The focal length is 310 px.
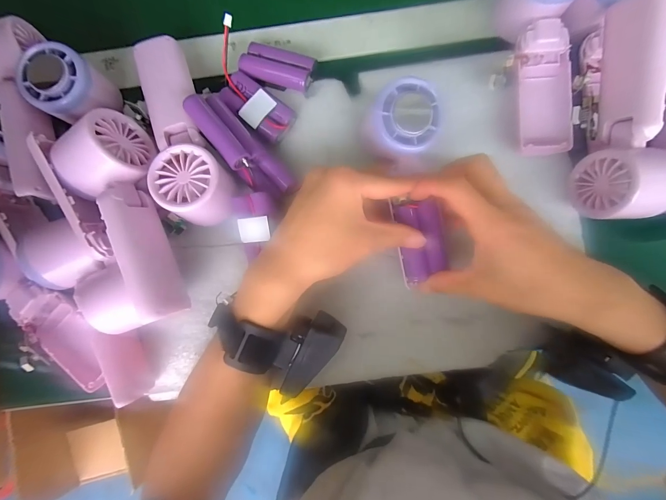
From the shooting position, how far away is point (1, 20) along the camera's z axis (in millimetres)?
257

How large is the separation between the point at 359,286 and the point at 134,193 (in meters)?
0.204

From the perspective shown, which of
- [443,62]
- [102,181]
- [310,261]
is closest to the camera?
[310,261]

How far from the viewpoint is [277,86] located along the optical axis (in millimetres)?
292

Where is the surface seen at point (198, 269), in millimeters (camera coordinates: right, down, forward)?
(-126, 18, 289)

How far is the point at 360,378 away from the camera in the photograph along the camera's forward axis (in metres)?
0.280

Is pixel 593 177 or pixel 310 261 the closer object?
pixel 310 261

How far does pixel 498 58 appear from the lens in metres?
0.271

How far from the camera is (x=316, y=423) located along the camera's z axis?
1.230ft

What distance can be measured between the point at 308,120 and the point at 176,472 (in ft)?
1.015

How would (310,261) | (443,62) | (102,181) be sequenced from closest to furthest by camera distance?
(310,261)
(102,181)
(443,62)

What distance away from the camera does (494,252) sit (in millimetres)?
213

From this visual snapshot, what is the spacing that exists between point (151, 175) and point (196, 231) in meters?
0.067

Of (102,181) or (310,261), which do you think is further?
(102,181)

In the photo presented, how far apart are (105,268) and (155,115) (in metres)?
0.135

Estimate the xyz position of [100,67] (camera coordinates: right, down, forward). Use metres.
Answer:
(-0.231, -0.182, 0.308)

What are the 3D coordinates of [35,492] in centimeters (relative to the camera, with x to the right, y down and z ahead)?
(-52.4, 42.8, 54.5)

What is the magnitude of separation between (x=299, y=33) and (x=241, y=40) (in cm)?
5.7

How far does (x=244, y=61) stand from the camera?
282mm

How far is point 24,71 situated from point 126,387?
10.75 inches

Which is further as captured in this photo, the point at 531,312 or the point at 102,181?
the point at 102,181

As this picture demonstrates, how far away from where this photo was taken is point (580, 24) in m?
0.270

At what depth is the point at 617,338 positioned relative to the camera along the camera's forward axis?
20.5cm
